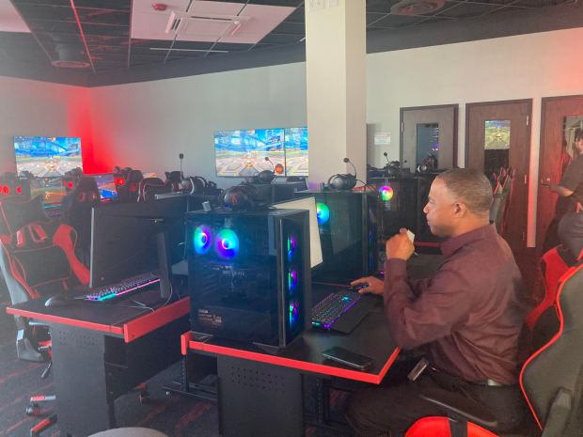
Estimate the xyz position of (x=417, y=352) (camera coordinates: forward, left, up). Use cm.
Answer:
(202, -55, -58)

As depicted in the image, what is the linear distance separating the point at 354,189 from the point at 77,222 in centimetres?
274

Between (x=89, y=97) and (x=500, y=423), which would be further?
(x=89, y=97)

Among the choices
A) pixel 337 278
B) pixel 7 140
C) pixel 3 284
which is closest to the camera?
pixel 337 278

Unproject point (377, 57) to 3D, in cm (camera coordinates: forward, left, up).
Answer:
(686, -127, 236)

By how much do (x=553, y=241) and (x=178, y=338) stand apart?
4648 mm

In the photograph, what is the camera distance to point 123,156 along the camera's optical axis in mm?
9523

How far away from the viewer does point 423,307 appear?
1533 millimetres

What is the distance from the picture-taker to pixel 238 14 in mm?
5637

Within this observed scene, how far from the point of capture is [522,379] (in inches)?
56.4

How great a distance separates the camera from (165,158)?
356 inches

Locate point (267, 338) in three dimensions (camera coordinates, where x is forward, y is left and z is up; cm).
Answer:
(171, 9, -44)

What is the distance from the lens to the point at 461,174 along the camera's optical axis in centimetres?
167

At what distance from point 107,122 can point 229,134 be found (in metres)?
3.02

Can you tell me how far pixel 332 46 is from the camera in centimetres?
360

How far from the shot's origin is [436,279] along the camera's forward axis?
159 centimetres

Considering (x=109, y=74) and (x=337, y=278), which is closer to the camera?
(x=337, y=278)

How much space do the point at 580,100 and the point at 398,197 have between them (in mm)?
3488

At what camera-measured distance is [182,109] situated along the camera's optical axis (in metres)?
8.72

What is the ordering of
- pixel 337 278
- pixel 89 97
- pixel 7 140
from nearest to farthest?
pixel 337 278, pixel 7 140, pixel 89 97

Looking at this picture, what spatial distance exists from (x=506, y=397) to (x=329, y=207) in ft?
4.22

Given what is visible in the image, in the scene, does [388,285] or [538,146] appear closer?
[388,285]

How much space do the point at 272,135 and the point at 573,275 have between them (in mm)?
6951
